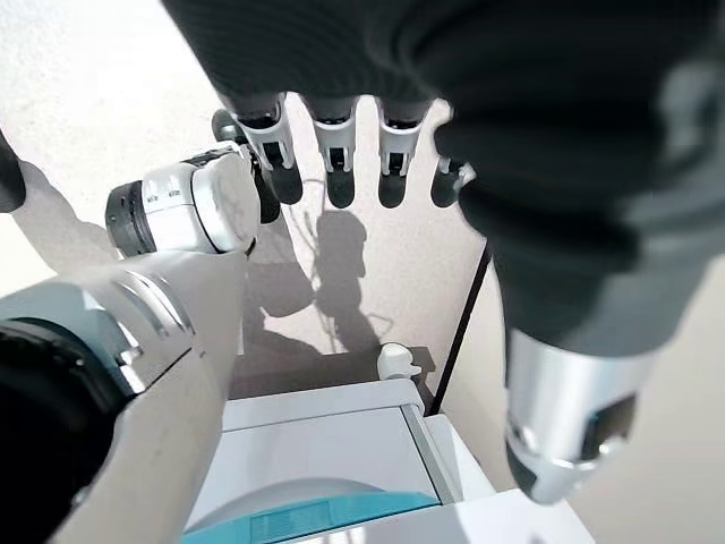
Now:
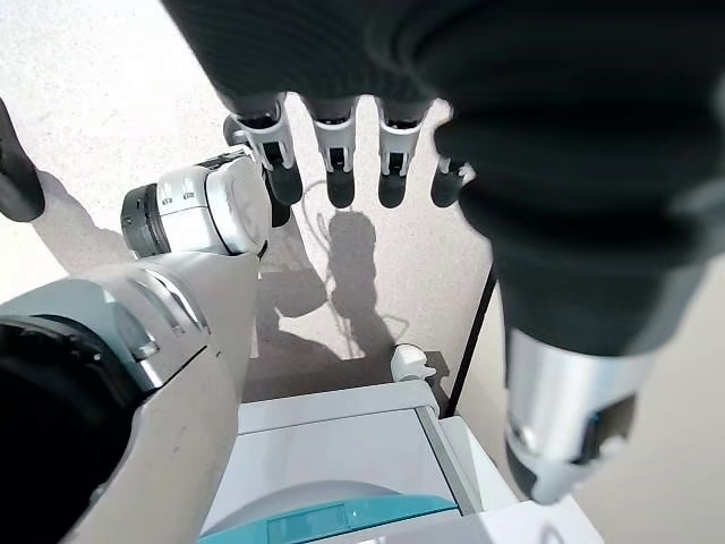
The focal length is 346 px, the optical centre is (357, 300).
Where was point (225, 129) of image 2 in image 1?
[214, 124]
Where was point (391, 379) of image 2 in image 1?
[377, 377]
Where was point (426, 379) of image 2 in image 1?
[412, 377]
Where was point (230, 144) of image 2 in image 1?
[218, 140]
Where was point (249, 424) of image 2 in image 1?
[233, 422]
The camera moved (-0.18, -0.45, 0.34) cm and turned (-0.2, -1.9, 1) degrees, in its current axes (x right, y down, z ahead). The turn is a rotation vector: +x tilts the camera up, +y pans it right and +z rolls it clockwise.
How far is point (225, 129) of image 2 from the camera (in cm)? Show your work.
Same point in image 1: (214, 124)
Lens distortion: small
Corrected for the turn = (214, 124) rotated by (0.2, 1.9, -1) degrees = (224, 127)
Disparity in y = 127 - 129 = -2 px, too small to triangulate
Depth ≈ 54.9 cm
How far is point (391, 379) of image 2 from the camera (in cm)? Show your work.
Same point in image 1: (377, 377)
Lens distortion: small
Corrected for the turn = (377, 377) rotated by (0.2, 1.9, -1) degrees = (390, 375)
Disparity in y = 375 - 379 = -4 px, too small to triangulate
Depth ≈ 84.0 cm
